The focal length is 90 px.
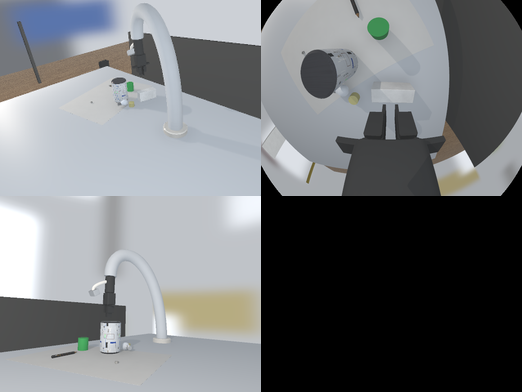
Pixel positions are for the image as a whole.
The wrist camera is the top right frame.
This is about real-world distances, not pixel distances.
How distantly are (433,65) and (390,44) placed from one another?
0.117 meters

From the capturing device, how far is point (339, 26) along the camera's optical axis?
0.142 m

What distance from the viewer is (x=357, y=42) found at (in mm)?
169

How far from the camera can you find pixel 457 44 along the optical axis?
35.4 cm

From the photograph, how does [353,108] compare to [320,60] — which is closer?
[320,60]

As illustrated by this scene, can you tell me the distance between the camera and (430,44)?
0.179 metres

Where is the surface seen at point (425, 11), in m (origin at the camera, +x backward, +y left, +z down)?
(-0.137, -0.080, -0.204)

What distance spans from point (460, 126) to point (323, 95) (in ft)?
2.508

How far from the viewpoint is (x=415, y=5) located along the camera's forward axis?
12.9cm

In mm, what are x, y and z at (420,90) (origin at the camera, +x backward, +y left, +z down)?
(-237, -80, -19)

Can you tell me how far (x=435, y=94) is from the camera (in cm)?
24.5

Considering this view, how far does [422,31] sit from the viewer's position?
0.536ft

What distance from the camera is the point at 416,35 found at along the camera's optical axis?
0.554 feet

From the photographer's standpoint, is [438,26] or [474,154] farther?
[474,154]

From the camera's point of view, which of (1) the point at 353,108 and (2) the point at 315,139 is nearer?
(1) the point at 353,108

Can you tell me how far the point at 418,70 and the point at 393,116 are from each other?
0.152 m

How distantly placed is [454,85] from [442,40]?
1.516 feet

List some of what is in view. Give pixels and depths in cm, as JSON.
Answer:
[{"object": "block", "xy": [392, 92], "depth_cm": 18.1}, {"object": "bulb", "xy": [342, 90], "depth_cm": 19.2}, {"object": "pencil", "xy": [354, 7], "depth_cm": 11.9}, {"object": "cap", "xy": [354, 98], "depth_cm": 21.2}, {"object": "cylinder", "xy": [378, 28], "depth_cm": 12.4}, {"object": "can", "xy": [327, 70], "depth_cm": 9.1}]
